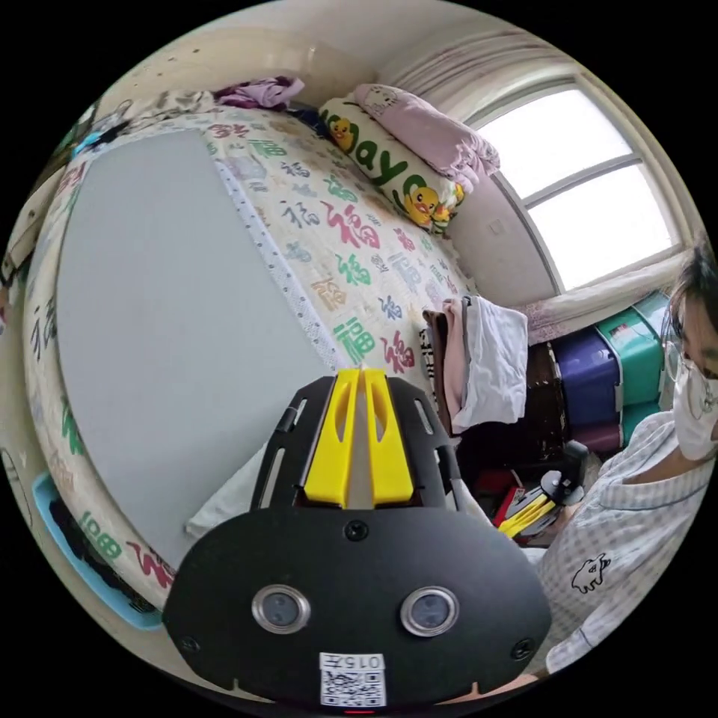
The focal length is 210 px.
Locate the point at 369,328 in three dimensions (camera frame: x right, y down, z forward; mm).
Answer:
(23, -95, 529)

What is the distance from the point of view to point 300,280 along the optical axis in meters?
0.437

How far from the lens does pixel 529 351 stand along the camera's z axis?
3.620 ft

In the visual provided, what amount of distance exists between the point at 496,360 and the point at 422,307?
1.038ft

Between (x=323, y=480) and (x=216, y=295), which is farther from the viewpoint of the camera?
(x=216, y=295)

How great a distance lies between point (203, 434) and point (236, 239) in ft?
1.270

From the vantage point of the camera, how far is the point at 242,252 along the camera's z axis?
35.7 cm

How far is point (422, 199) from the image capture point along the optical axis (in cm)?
76.8

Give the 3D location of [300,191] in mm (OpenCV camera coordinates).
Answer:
(-194, -557, 517)

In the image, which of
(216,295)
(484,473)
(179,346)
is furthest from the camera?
(484,473)

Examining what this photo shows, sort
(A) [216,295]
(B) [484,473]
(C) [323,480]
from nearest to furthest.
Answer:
1. (C) [323,480]
2. (A) [216,295]
3. (B) [484,473]

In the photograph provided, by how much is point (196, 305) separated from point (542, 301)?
1.669 metres

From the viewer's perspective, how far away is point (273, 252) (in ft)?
1.335

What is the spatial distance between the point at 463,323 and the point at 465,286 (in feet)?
2.679

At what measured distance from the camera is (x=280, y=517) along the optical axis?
0.156 ft

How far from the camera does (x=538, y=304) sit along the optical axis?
3.402ft

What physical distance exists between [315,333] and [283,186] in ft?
1.699

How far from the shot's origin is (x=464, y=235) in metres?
1.217

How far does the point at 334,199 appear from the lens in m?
0.605

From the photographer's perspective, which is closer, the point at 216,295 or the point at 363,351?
the point at 216,295

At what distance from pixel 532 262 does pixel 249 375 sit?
1669mm

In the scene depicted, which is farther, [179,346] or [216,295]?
[216,295]

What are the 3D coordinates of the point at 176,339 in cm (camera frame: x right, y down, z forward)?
(-28.9, -4.2, 25.0)
